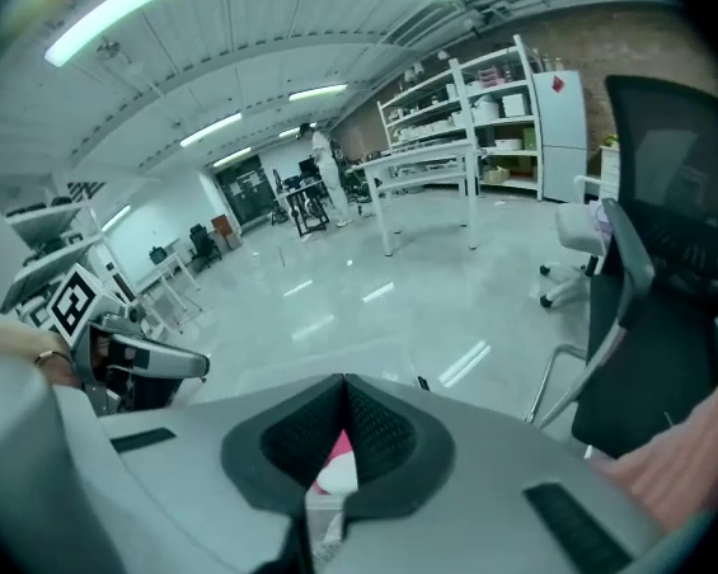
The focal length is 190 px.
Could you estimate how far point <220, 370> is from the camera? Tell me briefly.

About 1.10 meters from the camera.

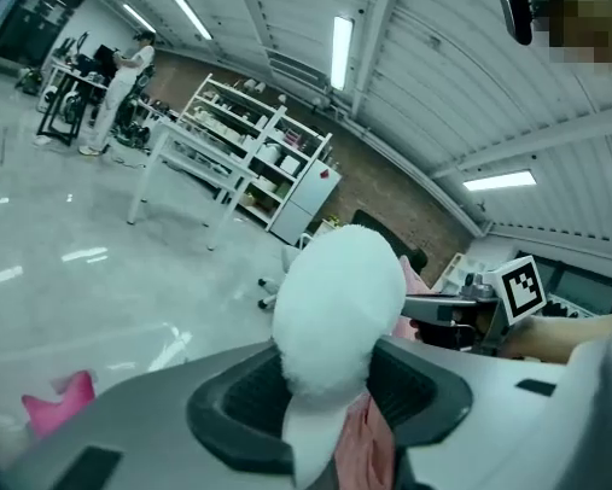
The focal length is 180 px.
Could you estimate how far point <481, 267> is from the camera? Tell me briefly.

About 2.52 meters from the camera.

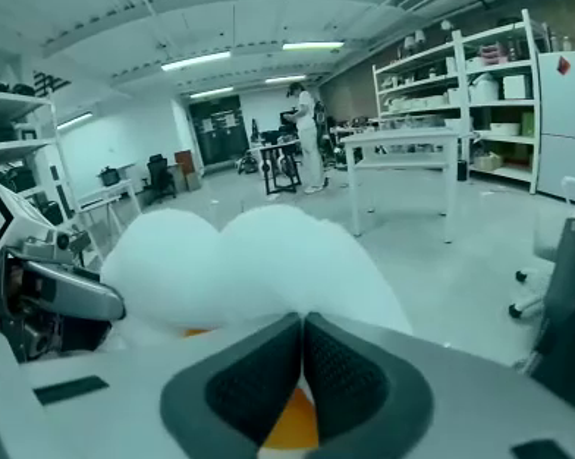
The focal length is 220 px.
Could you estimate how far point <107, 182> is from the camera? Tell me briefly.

About 2.89 meters from the camera.

